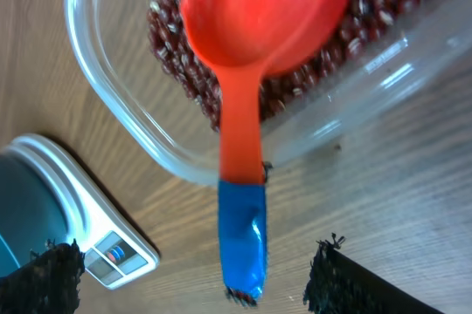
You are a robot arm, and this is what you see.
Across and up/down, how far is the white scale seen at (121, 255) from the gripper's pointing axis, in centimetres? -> Left 9.2 centimeters, down 17.1 centimeters.
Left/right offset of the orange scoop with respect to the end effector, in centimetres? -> Right 2.2 centimeters.
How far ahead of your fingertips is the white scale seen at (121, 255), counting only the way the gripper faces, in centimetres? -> 17.7 centimeters.
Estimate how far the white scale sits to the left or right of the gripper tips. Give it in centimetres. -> Left 9.2 centimeters.
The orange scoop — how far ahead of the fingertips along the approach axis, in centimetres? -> 4.7 centimeters.
